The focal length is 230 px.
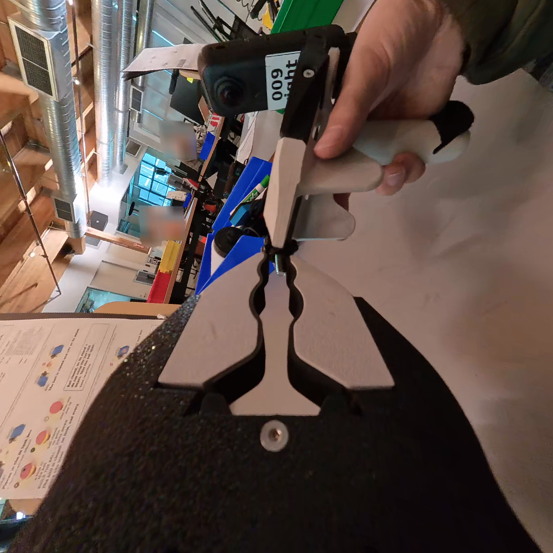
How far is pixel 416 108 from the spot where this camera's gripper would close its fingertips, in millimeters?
136

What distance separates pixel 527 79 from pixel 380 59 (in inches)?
6.02

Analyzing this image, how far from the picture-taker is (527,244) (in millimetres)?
152

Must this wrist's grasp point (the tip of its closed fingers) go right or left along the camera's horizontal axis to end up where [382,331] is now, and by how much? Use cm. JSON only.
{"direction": "right", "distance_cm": 3.7}

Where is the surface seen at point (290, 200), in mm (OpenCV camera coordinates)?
(7, -39, 121)

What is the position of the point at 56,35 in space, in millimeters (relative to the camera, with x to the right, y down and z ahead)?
(-2436, -2661, 2563)

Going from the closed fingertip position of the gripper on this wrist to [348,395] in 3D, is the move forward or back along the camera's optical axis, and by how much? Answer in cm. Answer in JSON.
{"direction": "back", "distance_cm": 8.1}

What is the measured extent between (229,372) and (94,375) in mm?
517

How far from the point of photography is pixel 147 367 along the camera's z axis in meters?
0.07

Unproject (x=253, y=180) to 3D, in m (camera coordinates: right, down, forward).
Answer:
(-0.052, -0.211, 0.511)

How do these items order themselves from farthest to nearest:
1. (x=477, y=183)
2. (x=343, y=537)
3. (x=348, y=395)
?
(x=477, y=183) → (x=348, y=395) → (x=343, y=537)

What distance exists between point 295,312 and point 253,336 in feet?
0.10

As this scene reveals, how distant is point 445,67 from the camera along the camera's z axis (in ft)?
0.46

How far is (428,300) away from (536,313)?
0.205 feet

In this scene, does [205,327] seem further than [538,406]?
No

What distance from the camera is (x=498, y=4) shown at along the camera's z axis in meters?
0.13

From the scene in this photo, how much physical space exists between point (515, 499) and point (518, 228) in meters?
0.16

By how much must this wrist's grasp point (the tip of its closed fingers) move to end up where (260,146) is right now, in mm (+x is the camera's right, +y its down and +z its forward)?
(-57, -449, 677)

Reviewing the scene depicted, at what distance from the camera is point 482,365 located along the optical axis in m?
0.15

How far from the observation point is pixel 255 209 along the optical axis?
0.45 m

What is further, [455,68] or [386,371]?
[455,68]

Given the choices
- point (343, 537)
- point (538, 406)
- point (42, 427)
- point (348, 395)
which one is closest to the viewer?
point (343, 537)

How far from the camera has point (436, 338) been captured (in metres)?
0.18

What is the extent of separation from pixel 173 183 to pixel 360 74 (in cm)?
548.0

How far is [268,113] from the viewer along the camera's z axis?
2.847ft

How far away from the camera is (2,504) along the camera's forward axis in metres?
1.44

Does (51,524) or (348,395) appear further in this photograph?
(348,395)
